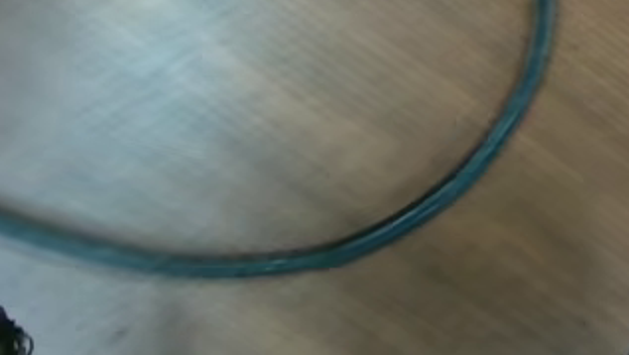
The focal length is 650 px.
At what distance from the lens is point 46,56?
0.159 meters

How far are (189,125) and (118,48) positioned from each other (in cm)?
2.6

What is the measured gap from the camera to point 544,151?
163mm

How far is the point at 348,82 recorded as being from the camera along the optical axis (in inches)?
6.35

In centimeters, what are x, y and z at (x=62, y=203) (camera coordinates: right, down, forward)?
(-6.2, 0.6, 16.0)

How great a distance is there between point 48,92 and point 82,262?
43 mm

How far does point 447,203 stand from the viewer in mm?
162

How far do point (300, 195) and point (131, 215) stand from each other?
42mm

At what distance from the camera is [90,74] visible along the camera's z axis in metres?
0.159

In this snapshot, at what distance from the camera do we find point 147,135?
0.160m

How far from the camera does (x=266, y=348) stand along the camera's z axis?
6.40 inches

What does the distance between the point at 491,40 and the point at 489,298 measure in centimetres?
6.5

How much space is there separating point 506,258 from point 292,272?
0.054m

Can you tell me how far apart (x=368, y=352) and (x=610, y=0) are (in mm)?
110

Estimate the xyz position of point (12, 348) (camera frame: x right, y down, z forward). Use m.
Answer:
(-0.045, 0.025, 0.099)

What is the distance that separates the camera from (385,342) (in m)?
0.163

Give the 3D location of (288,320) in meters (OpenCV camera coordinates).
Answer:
(-0.006, 0.035, 0.162)

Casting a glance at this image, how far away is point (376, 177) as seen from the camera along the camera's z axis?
0.162 m
